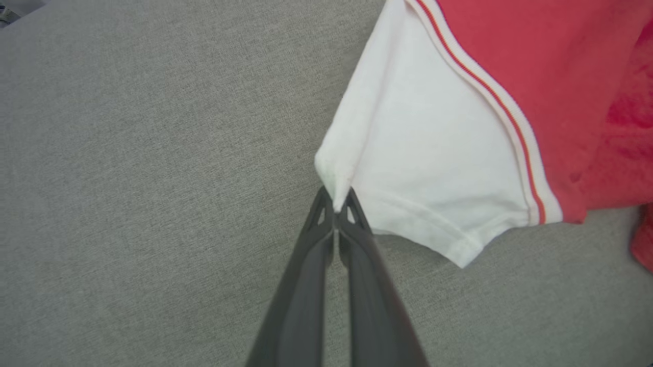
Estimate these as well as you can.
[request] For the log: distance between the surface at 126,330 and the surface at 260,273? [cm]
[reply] 9.4 centimetres.
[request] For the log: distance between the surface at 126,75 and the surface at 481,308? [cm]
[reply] 29.4 centimetres.
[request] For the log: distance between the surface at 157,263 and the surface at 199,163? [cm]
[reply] 6.9 centimetres.
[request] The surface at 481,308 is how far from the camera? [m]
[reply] 0.155 metres.
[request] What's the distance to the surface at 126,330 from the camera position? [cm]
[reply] 15.1 centimetres.
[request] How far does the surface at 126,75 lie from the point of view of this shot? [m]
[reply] 0.178 metres.
